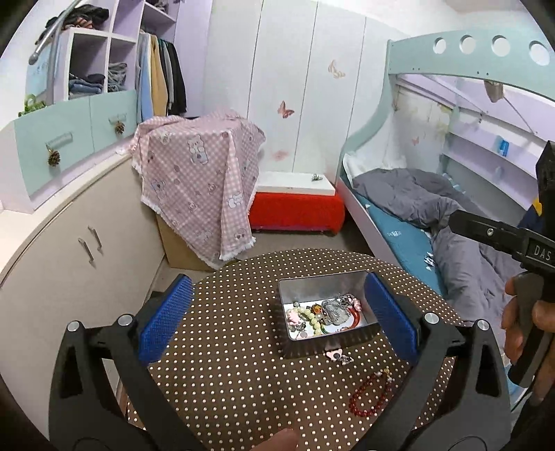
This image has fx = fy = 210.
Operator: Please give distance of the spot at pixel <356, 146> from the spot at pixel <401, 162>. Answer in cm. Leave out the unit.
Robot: 50.3
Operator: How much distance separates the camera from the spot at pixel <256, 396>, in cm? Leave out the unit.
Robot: 18.9
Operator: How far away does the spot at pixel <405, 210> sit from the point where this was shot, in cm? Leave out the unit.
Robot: 110.8
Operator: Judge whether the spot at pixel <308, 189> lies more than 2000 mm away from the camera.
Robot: no
